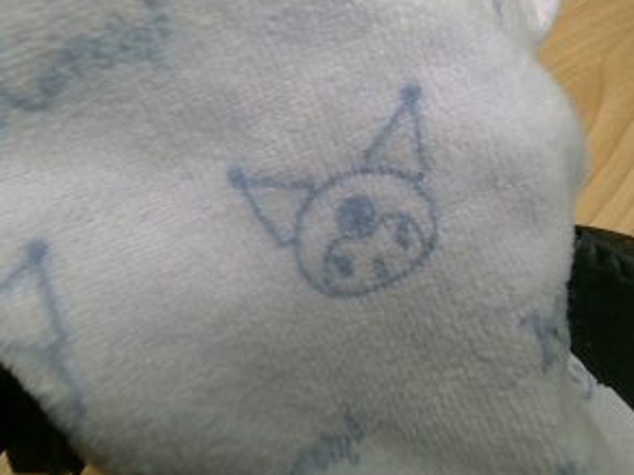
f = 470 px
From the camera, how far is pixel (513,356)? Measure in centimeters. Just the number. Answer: 6.8
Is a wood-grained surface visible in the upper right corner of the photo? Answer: Yes, it is.
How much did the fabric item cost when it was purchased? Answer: The purchase price cannot be determined from the photo.
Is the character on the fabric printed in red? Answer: No, it is printed in blue.
